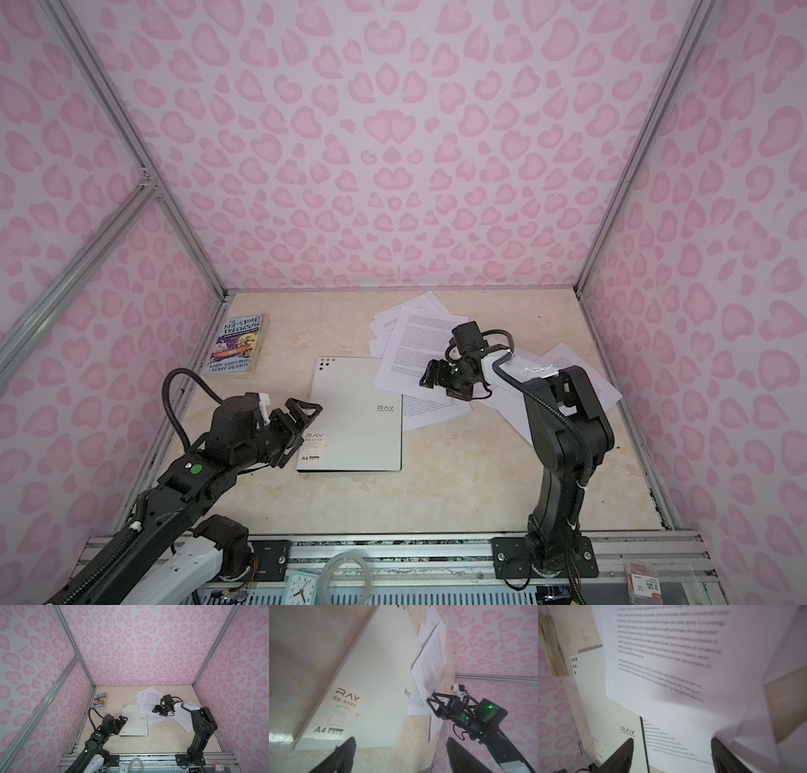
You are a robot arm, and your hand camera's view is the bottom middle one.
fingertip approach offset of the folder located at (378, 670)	14.1 cm
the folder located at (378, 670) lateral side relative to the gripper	left
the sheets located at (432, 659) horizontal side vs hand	right
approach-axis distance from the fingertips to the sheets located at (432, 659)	36.2 cm
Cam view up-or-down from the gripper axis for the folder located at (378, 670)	up
